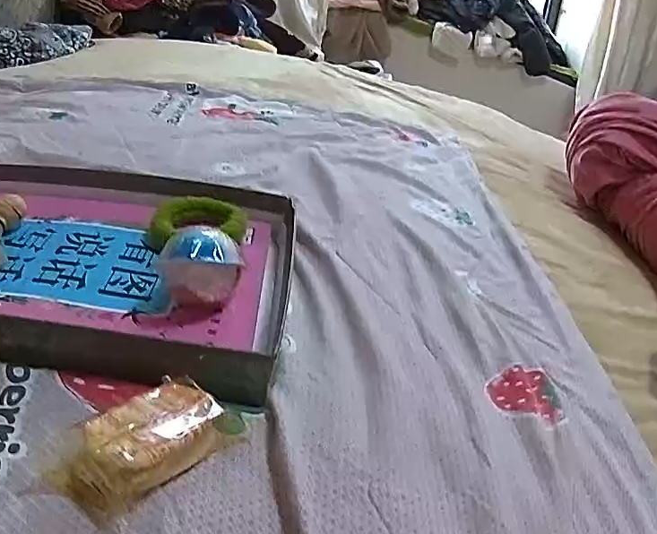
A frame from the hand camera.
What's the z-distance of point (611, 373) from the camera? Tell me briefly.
The depth of point (611, 373) is 452 millimetres.
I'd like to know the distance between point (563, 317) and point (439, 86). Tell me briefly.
Taking depth into account, point (563, 317) and point (439, 86) are 2538 millimetres apart.
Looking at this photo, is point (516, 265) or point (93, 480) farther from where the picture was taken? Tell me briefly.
Comparing point (93, 480) and point (516, 265), the more distant object is point (516, 265).
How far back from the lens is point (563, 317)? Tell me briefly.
Point (563, 317) lies at roughly 498 millimetres from the camera.
